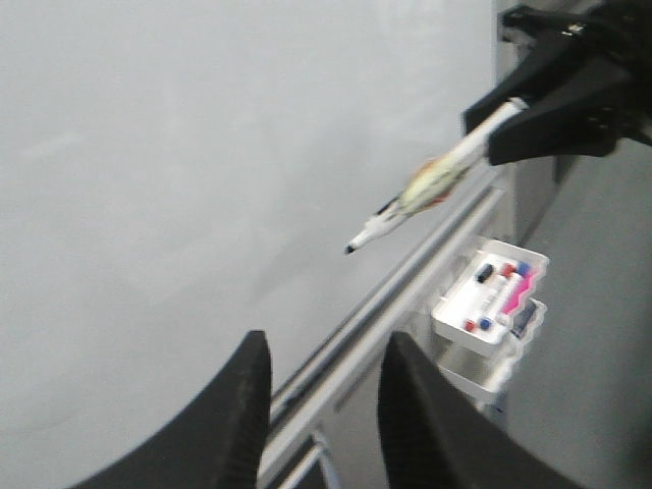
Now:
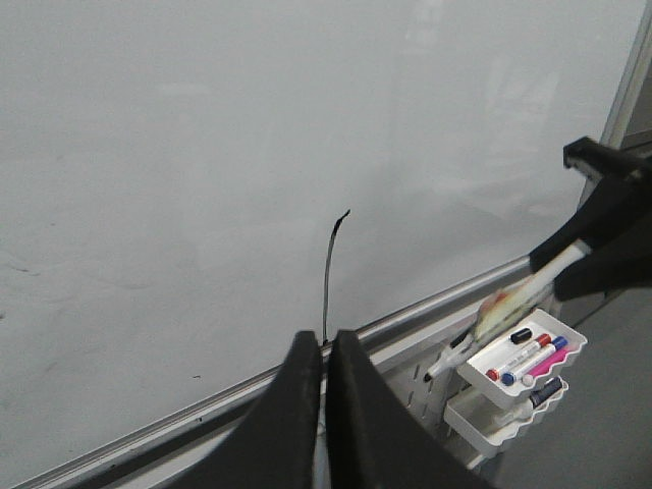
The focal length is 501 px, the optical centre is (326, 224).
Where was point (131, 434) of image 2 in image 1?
out of view
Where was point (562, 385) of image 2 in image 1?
[537, 305]
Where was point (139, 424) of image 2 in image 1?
out of view
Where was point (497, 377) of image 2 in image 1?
[474, 326]
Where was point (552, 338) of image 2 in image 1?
[514, 266]
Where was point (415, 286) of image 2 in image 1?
[364, 284]
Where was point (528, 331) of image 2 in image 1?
[489, 266]
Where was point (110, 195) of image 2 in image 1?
out of view
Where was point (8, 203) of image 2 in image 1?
out of view
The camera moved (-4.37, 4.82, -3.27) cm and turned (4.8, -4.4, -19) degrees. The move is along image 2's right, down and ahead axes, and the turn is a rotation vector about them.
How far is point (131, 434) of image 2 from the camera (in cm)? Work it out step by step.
In image 1: out of view, so can't triangulate
Estimated depth ~ 33.9 cm
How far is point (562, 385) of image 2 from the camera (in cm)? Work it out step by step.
In image 1: (537, 305)
Lens distortion: small
With the camera's turn undone = (537, 305) rotated by (-4.8, 4.4, 19) degrees = (541, 427)
Disparity in y = 427 - 385 = 42 px
Pixels from centre = 427 - 224 = 203 px
Depth = (focal length * move down - pixels from centre * move ahead) / disparity = (501 * 4.82 - 203 * (-3.27)) / 42 = (2414.82 - (-663.81)) / 42 = 3078.63 / 42 = 73.3 cm
